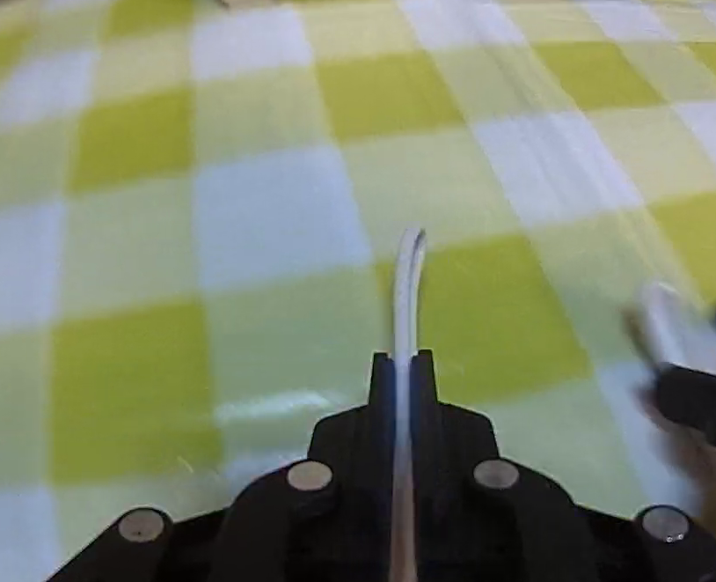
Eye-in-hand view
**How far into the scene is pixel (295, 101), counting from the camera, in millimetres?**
I'd say 224mm.

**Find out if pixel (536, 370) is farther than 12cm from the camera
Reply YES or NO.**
YES.

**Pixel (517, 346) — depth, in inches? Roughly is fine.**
Its depth is about 6in.

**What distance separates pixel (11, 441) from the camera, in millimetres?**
Maybe 144mm.

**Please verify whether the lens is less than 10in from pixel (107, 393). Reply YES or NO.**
YES.

